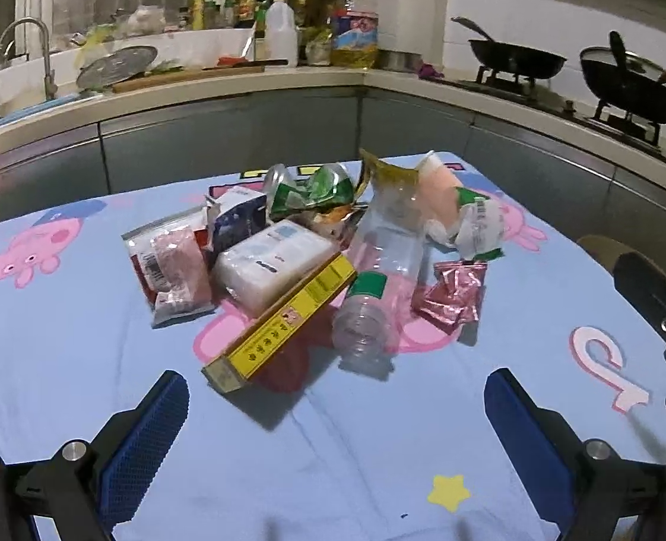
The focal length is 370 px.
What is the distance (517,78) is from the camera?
962 mm

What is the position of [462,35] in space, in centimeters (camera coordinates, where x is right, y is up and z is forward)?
(52.7, 96.3, 119.6)

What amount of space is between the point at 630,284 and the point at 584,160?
2.329ft

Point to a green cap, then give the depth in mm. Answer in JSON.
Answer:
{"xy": [376, 277], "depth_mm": 279}

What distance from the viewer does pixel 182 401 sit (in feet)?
0.342

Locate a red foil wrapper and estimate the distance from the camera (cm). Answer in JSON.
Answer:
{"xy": [450, 291], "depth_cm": 32.8}

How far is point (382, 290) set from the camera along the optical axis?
0.885ft

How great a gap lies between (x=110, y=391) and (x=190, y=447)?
0.282ft

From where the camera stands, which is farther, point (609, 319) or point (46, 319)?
point (609, 319)

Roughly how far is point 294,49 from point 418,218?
0.968 m

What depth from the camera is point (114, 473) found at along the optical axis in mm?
62

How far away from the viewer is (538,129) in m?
0.681

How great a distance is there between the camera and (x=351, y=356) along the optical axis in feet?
0.943

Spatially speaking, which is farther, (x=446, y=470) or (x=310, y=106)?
(x=310, y=106)

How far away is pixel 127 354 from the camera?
0.266 metres

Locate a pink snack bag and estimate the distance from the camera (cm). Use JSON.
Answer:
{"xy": [174, 271], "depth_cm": 29.0}

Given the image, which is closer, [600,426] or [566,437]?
[566,437]

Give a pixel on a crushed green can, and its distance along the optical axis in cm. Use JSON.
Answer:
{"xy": [308, 193], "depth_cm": 44.1}

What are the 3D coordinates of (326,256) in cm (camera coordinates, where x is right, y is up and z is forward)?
(-0.6, 1.3, 33.9)

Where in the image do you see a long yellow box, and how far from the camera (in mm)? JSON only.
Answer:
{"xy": [281, 321], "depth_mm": 232}

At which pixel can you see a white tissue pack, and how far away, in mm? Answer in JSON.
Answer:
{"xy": [272, 262], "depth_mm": 316}

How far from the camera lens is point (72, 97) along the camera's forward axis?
2.433 ft
